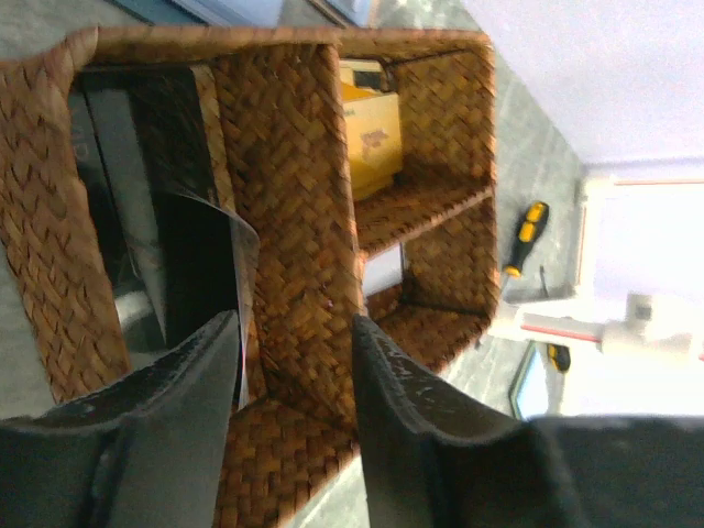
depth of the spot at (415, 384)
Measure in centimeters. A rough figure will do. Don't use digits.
nine centimetres
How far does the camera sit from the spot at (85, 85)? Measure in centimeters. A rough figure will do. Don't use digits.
eighteen centimetres
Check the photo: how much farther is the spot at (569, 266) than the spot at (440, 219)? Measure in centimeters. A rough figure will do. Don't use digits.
fifty-three centimetres
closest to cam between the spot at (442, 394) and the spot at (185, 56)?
the spot at (442, 394)
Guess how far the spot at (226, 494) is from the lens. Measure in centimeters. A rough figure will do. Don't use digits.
twenty-one centimetres
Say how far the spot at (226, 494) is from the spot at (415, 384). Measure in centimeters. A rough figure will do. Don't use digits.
sixteen centimetres
